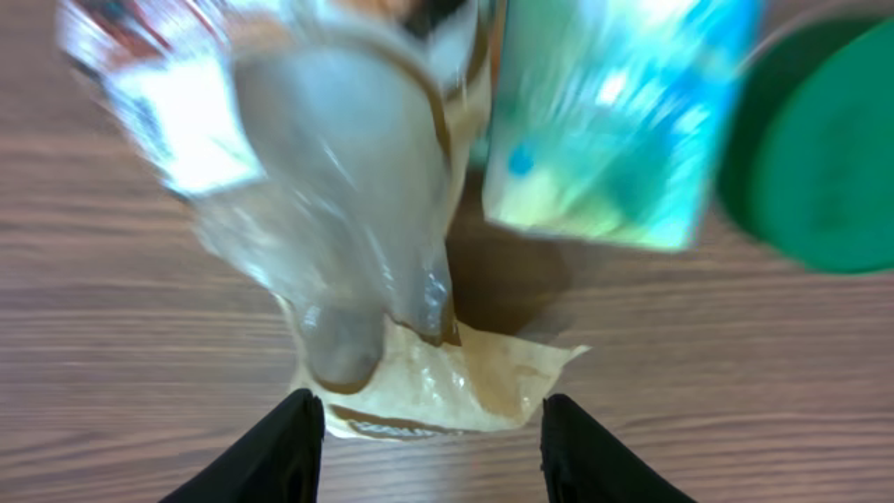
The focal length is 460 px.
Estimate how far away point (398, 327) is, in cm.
14.7
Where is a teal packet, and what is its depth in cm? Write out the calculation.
Position in the image: (622, 67)
Opposite edges: (494, 99), (727, 127)
Span in pixels = √((727 − 494)² + (127 − 99)²) = 235 px
Actual span ≈ 5.4 cm
Depth = focal length × actual span ÷ span in pixels = 460 × 5.4 ÷ 235 = 10.6 cm
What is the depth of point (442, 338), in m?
0.143
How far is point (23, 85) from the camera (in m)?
0.175
